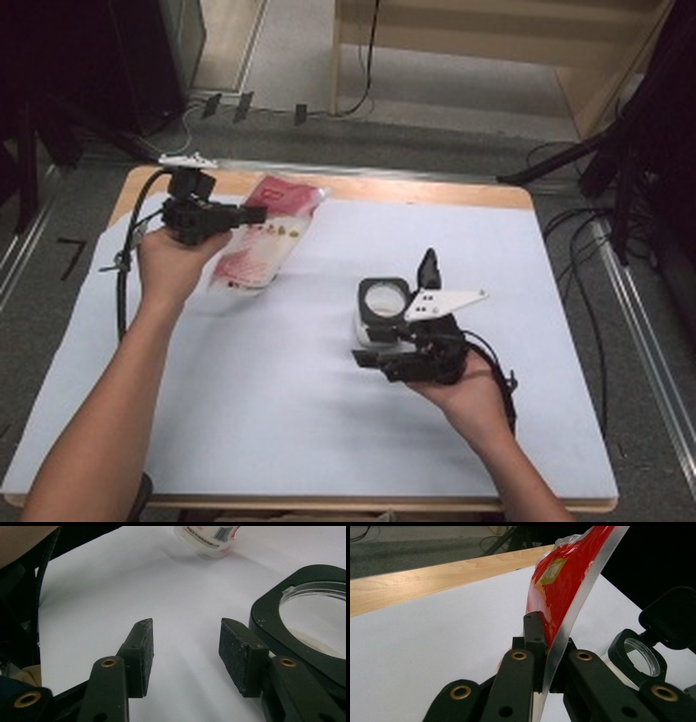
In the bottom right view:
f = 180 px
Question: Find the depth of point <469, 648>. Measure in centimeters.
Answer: Approximately 24.5 centimeters.

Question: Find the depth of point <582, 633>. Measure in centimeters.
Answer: Approximately 35.2 centimeters.

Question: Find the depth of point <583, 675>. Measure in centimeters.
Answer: Approximately 6.3 centimeters.

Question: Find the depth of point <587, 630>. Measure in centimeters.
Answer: Approximately 36.3 centimeters.

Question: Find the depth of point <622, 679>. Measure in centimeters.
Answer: Approximately 23.0 centimeters.

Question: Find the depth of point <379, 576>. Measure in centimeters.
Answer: Approximately 28.4 centimeters.

